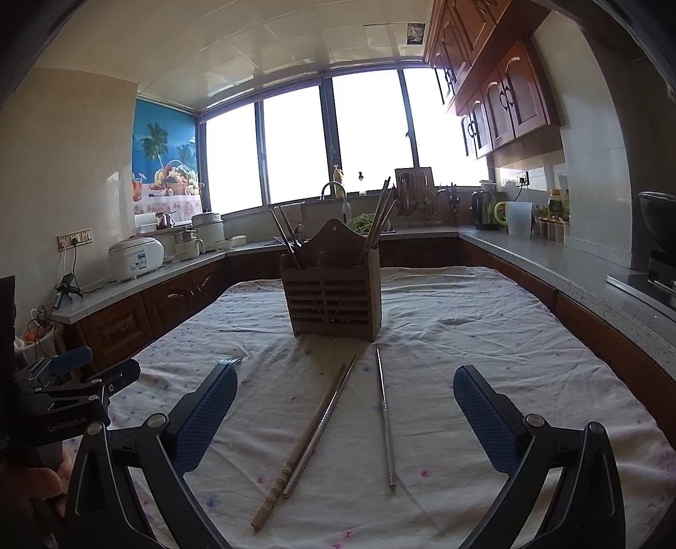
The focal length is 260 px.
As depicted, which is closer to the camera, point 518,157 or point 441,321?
point 441,321

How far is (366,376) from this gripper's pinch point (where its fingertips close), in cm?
19.5

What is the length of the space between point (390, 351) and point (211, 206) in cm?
256.0

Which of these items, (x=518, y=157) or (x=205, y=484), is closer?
(x=205, y=484)

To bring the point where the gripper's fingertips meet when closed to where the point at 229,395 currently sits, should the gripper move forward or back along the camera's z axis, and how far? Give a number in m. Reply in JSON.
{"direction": "back", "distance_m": 0.033}

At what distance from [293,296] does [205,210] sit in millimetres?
2383

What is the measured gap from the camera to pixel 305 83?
1.771 metres

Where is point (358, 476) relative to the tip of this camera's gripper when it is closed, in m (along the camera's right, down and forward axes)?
(0.011, 0.113, 0.040)

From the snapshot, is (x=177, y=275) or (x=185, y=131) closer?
(x=177, y=275)

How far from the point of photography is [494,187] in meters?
1.700

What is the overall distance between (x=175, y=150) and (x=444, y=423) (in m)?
2.631

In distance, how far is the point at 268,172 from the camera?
2131 millimetres

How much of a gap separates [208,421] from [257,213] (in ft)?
7.250

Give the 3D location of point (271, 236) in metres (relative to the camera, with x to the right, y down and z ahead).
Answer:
(-0.602, -0.442, 2.079)

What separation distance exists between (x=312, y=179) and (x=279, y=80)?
108.8 centimetres

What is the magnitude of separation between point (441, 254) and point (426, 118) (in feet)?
4.298

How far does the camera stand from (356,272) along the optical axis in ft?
1.213

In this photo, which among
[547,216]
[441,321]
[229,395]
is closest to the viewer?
[229,395]

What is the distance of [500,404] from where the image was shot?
0.071 metres

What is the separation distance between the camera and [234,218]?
213.3cm

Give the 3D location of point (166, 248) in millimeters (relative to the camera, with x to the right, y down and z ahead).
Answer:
(-1289, -298, 1565)

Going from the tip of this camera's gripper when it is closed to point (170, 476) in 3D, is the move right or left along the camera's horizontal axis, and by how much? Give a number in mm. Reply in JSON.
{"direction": "left", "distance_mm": 44}

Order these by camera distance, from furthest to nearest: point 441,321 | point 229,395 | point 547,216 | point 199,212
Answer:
point 199,212, point 547,216, point 441,321, point 229,395

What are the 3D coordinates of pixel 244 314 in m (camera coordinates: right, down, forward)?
(-0.224, 0.057, 0.561)

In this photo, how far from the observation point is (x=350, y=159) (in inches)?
77.24

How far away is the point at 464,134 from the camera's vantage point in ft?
5.072

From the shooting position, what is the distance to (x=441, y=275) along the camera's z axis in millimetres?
644
